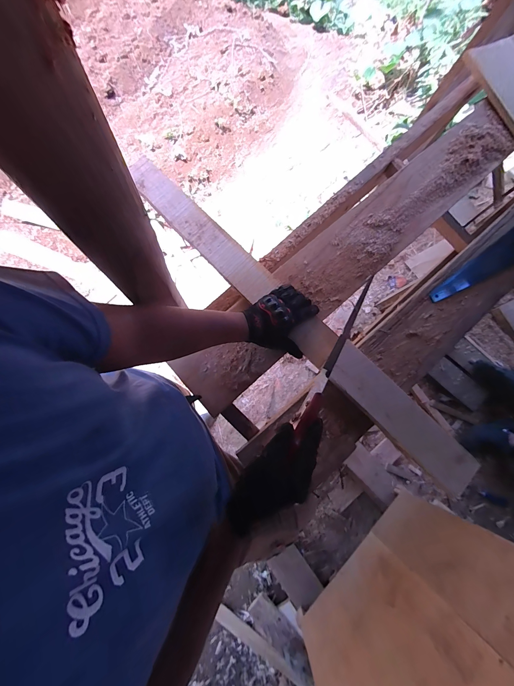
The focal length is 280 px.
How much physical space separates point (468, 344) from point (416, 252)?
54.2 cm

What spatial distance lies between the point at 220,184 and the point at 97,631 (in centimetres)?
253.1

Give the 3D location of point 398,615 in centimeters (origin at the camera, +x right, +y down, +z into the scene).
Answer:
(36.8, 71.1, 73.6)

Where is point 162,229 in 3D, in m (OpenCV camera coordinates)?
(-0.681, -0.817, 2.031)

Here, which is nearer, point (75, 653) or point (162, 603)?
point (75, 653)

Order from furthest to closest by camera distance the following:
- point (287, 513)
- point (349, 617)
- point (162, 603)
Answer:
point (349, 617), point (287, 513), point (162, 603)

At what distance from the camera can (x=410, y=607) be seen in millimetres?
728

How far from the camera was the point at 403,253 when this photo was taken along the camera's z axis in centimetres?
151.4

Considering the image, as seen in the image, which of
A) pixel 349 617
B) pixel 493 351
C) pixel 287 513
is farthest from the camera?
pixel 493 351

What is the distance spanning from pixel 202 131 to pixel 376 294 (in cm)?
185.9

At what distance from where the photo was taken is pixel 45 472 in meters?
0.192

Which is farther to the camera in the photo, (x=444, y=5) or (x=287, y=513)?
(x=444, y=5)

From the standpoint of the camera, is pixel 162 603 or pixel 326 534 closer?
pixel 162 603

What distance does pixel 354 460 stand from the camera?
1.222 m

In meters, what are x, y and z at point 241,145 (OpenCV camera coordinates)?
(-0.123, -1.590, 2.272)

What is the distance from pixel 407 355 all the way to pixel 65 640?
710 millimetres

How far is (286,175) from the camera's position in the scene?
2.253m

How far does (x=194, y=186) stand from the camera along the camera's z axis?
2.168m

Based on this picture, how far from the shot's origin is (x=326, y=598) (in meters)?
0.982

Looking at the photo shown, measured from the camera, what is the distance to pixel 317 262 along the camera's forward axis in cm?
69.8

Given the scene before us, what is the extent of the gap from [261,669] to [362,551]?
58.5cm

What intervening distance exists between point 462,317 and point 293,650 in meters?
1.257

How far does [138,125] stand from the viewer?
2137 millimetres
